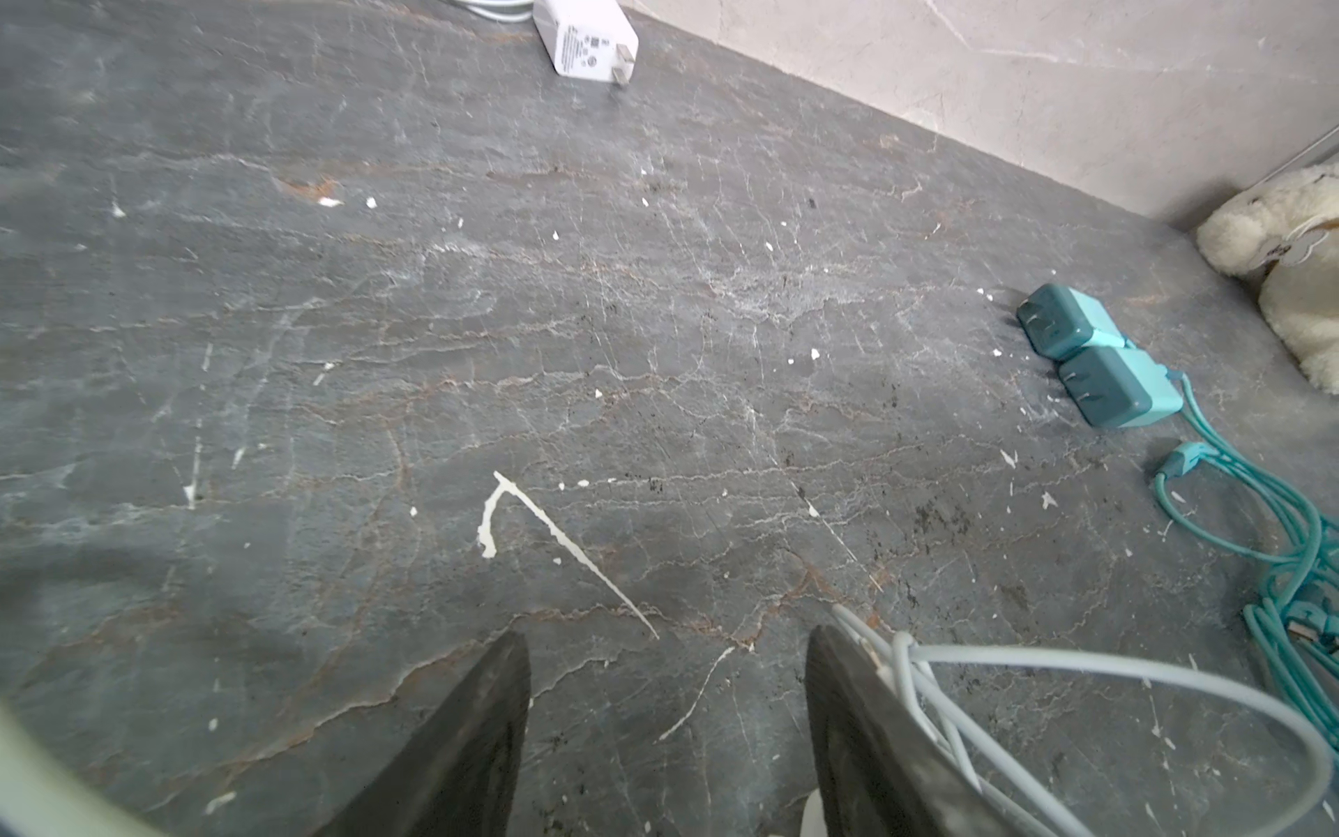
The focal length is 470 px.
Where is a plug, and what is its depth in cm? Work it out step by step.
Pixel: (588, 36)
Edges: (543, 42), (638, 42)
Size in pixels = 638 - 543 = 95 px
Physical size: about 5.6 cm
Depth = focal length * physical size / size in pixels = 470 * 5.6 / 95 = 27.7 cm
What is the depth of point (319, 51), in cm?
22.4
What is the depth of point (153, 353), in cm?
13.7
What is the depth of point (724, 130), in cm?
31.3
